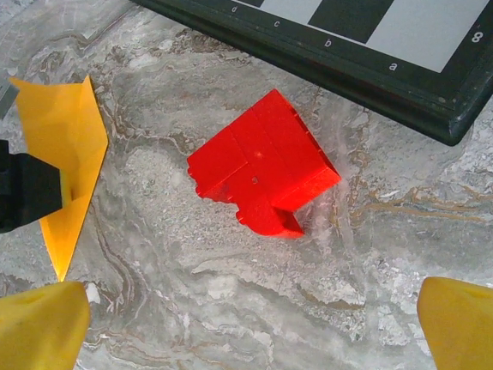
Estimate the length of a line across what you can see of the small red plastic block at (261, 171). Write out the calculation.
Actual size ≈ 6.9 cm
Edges: (226, 127), (293, 211)
Size in the image = √((293 - 226)² + (211 - 127)²) = 107 px
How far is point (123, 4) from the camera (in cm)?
36.9
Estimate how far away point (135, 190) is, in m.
0.291
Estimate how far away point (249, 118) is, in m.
0.211
